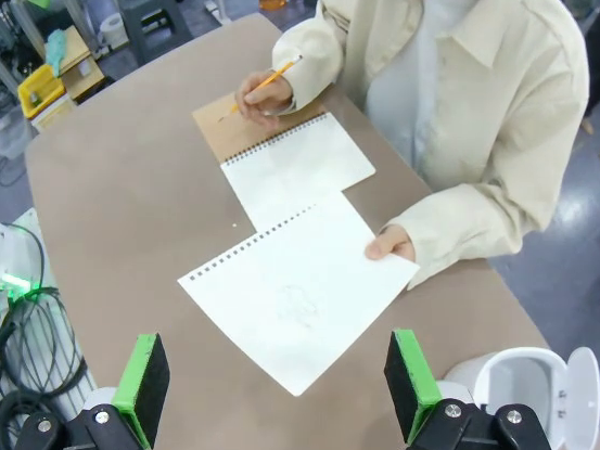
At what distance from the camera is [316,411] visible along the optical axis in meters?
0.475

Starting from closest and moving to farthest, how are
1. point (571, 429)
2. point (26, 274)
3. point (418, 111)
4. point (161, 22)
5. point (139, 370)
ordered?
1. point (139, 370)
2. point (571, 429)
3. point (418, 111)
4. point (26, 274)
5. point (161, 22)

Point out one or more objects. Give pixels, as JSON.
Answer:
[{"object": "faint drawing", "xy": [301, 293]}]

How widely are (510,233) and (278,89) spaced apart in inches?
15.89

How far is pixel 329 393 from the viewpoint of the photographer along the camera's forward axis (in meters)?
0.484

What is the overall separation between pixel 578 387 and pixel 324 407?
12.40 inches

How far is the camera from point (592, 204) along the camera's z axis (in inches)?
60.28

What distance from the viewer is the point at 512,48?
15.73 inches

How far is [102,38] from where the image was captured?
2.010m

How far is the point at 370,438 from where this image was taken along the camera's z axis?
1.495 ft

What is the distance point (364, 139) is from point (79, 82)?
1.723 meters

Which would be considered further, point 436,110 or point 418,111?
point 418,111

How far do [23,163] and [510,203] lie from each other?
2218 mm

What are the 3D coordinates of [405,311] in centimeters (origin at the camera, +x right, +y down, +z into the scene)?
(14.5, 11.9, 52.3)

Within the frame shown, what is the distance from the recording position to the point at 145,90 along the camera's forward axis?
2.352ft

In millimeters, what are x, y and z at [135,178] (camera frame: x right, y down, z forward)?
(-282, -82, 633)

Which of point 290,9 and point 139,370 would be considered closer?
point 139,370

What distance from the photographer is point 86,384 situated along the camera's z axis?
2.038 ft
